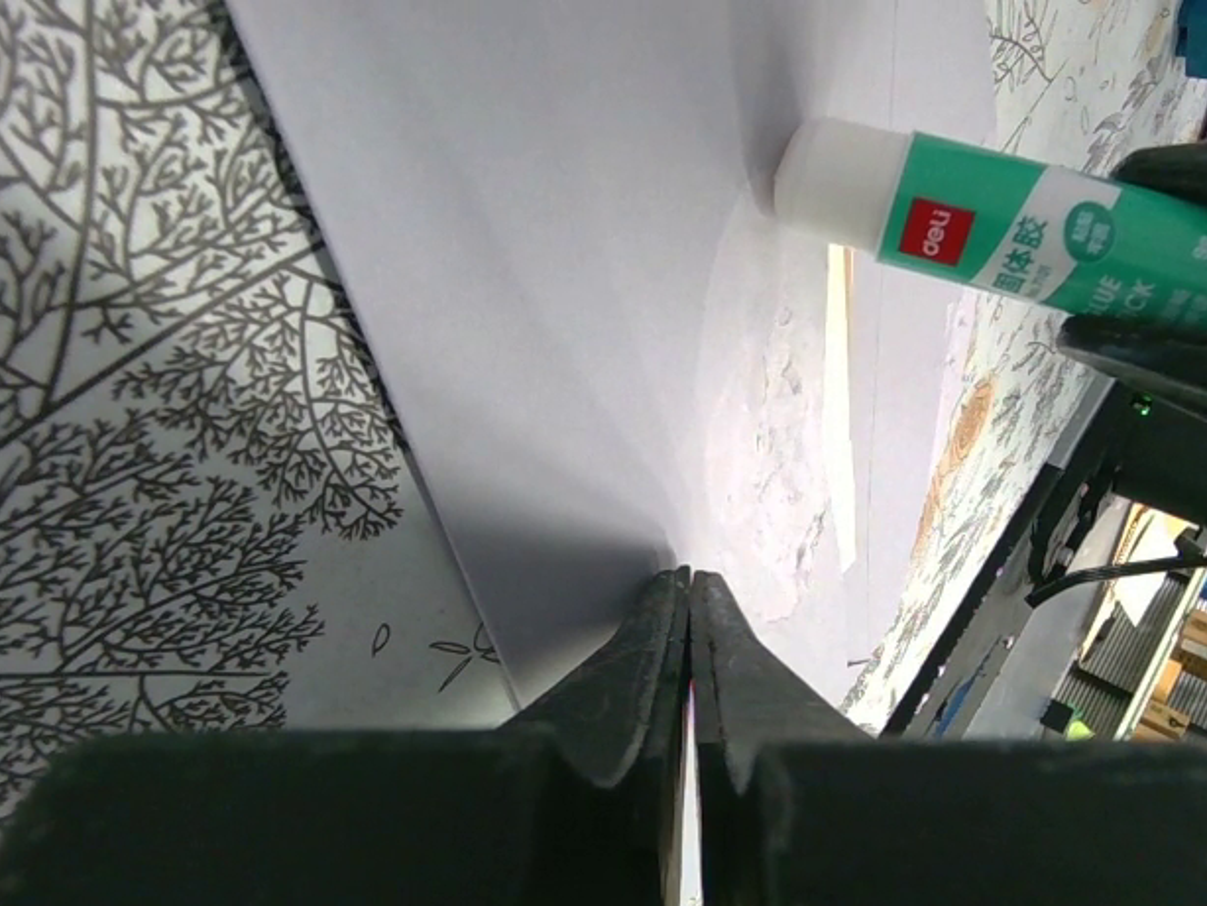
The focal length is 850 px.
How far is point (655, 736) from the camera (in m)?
0.077
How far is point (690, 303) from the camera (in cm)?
12.7
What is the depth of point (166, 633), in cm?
8.1
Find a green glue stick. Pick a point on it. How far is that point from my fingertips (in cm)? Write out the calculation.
Where the fingertips would meet: pixel (687, 587), depth ≈ 14.9 cm
Green glue stick: pixel (1068, 240), depth ≈ 11.6 cm
Ahead = object depth − fingertip depth = 11.6 − 14.9 = -3.3 cm
Right of the fingertips ≈ 5.3 cm
Down from the fingertips ≈ -5.2 cm
Distance = √(ahead² + right² + down²) = √((-3.3)² + 5.3² + (-5.2)²) = 8.1 cm
